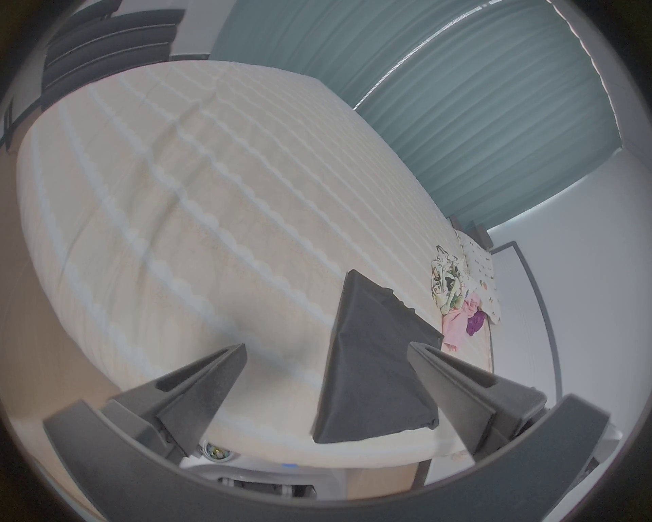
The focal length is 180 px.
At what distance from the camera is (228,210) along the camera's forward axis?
0.200 meters

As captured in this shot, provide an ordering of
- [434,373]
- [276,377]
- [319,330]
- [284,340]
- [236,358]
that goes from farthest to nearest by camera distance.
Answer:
[319,330] > [284,340] > [276,377] > [236,358] > [434,373]

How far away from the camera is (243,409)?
128mm

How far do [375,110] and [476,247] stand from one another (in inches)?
53.13

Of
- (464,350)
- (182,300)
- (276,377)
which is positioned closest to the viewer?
(182,300)

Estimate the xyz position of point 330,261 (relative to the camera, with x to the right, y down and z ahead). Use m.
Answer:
(0.009, 0.000, 0.273)

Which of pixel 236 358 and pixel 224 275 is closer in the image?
pixel 236 358

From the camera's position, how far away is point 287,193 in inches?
10.73

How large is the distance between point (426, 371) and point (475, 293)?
2.274ft

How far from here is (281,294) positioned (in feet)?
0.667

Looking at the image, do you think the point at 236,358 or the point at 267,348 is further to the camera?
the point at 267,348

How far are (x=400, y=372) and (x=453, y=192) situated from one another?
1722 mm

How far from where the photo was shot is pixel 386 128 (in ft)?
3.873

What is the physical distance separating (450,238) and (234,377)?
124.3cm

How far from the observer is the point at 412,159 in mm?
1286

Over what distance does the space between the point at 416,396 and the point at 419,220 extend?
63.6cm

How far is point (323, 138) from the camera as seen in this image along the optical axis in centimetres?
43.6

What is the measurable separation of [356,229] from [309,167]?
161mm

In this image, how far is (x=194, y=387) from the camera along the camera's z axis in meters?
0.047

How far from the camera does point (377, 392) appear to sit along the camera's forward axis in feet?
0.666

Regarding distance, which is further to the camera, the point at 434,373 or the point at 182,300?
the point at 182,300

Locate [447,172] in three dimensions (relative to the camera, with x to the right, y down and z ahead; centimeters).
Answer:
(105.7, -76.8, 123.4)

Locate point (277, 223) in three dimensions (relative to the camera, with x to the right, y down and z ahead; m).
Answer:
(-0.066, -0.053, 0.239)
